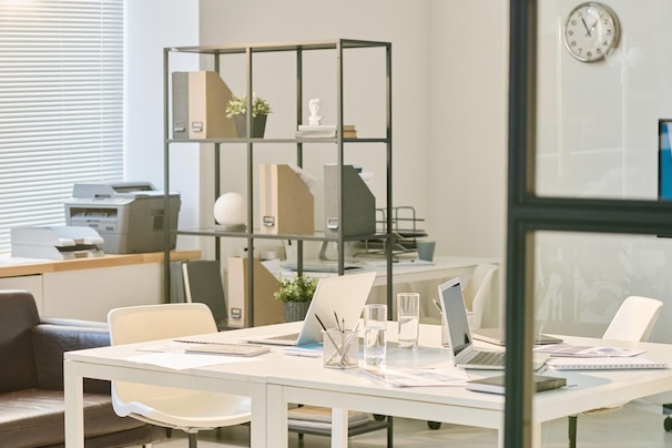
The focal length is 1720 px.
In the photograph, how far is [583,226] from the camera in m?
1.99

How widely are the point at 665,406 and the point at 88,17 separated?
6.13 m

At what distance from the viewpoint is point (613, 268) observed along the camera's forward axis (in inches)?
105

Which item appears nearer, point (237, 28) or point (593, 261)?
point (593, 261)

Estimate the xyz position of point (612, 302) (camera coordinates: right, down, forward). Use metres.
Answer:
(0.52, 0.15, 3.20)

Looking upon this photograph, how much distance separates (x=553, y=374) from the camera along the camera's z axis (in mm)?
4306

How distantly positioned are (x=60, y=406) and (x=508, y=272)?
444 cm

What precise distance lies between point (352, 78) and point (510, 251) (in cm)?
831

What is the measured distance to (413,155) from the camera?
10936mm

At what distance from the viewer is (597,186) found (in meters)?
2.05

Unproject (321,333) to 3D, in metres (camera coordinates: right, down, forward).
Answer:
(-0.05, 0.34, 5.31)

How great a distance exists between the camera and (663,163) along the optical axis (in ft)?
6.70

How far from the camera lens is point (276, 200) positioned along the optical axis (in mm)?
8051

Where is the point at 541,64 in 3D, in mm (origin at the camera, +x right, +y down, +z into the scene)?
(245, -189, 2045)

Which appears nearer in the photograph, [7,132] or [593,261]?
[593,261]

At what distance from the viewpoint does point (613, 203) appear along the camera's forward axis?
1.97m

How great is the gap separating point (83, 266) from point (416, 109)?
138 inches

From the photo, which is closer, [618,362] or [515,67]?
[515,67]

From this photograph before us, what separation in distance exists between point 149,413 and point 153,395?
1.52 feet

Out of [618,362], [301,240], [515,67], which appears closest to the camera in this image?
[515,67]

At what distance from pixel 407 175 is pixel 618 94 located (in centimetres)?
874

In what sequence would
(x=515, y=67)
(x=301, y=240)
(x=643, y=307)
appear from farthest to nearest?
(x=301, y=240) > (x=643, y=307) > (x=515, y=67)

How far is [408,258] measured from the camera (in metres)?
9.51
